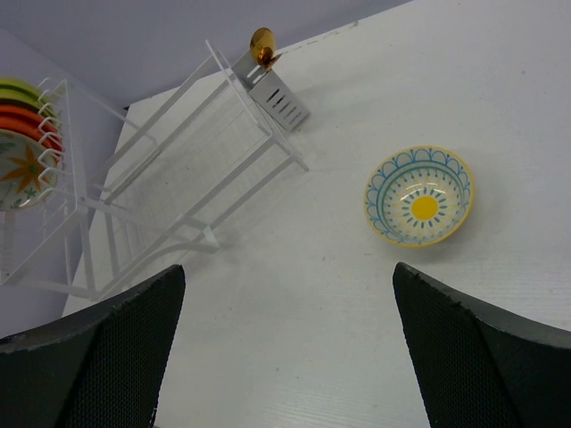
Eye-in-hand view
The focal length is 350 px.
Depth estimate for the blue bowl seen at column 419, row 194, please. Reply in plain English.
It's about 16.8 inches away.

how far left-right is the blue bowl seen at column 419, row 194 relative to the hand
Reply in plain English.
Should be 6.1 inches to the right.

